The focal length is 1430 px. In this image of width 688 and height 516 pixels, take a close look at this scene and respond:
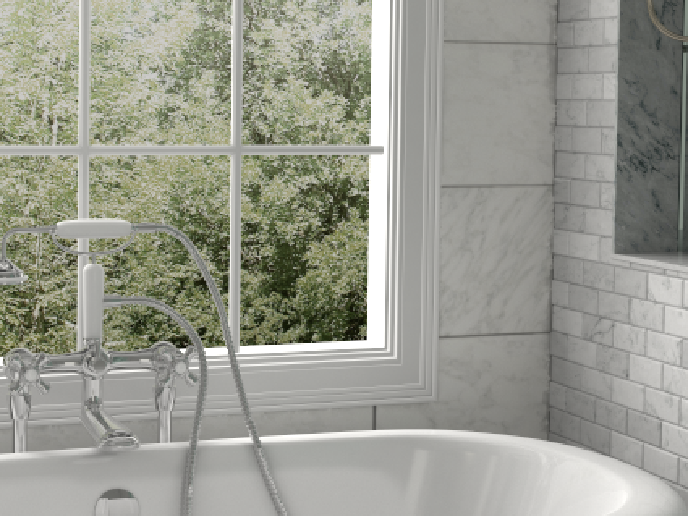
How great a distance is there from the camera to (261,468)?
323 cm

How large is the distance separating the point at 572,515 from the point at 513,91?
113cm

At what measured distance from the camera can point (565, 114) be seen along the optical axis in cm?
374

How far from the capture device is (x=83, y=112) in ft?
10.9

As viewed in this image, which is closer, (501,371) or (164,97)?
(501,371)

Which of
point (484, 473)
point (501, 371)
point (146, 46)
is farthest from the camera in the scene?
point (146, 46)

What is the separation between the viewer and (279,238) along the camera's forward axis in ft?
29.5

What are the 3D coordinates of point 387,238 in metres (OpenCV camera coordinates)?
(0.11, -0.05, 3.64)

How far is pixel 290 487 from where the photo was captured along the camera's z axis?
3269 mm

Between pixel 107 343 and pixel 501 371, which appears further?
pixel 107 343

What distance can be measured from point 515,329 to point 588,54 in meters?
0.73

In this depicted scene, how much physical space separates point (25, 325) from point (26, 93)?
4.54ft

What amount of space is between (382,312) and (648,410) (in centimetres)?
67

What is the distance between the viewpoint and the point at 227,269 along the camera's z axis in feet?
29.1

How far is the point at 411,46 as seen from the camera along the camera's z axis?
3.60 m

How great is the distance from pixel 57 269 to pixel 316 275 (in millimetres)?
1671

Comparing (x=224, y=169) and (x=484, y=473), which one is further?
(x=224, y=169)

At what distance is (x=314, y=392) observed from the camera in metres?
3.59

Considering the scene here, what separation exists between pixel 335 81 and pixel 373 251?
5441mm

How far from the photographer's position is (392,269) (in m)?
3.64

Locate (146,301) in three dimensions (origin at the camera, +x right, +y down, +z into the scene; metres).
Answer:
(-0.45, 0.10, 3.23)

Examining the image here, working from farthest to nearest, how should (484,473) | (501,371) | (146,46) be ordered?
(146,46) > (501,371) > (484,473)

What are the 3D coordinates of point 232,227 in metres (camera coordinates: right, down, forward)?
(-0.27, -0.08, 3.50)
